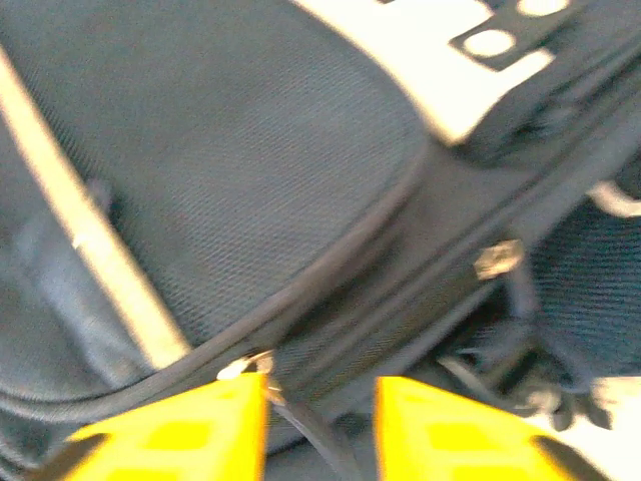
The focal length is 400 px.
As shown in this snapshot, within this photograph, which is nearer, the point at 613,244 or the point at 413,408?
the point at 413,408

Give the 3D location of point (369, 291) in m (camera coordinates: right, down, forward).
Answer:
(0.016, 0.015, 0.128)

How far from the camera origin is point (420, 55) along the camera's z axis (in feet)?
0.541

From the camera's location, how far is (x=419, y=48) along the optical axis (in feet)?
0.547

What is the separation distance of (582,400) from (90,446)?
0.220 metres

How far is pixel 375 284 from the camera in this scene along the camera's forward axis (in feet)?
0.423

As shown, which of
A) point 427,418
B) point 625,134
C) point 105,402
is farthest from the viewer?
point 625,134

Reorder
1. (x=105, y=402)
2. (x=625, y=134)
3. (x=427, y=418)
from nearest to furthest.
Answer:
(x=427, y=418) < (x=105, y=402) < (x=625, y=134)

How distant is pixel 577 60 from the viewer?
15.3cm

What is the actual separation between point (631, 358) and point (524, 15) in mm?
149

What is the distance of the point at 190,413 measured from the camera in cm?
7.1

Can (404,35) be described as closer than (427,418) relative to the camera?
No

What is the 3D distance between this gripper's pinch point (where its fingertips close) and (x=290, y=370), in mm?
31

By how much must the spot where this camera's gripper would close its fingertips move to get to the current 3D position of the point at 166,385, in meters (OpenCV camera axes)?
(-0.045, 0.005, 0.021)

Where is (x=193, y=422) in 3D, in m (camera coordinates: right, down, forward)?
(-0.022, 0.031, 0.069)

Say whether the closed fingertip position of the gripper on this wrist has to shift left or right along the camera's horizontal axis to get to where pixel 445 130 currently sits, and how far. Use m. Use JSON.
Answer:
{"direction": "right", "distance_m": 0.046}

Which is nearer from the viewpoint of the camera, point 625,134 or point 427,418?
point 427,418

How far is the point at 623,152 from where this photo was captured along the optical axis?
0.153 metres

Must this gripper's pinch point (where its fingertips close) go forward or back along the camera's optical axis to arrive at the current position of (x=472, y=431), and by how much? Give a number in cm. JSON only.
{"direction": "back", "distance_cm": 2.3}

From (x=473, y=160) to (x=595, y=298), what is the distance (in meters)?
0.080

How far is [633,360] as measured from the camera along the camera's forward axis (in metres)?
0.155

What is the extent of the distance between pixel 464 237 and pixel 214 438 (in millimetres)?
100

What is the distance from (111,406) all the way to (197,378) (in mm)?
30

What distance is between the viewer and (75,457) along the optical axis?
0.193 feet

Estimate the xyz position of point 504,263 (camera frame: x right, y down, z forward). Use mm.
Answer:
(65, 7, 138)

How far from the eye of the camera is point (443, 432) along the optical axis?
66 mm
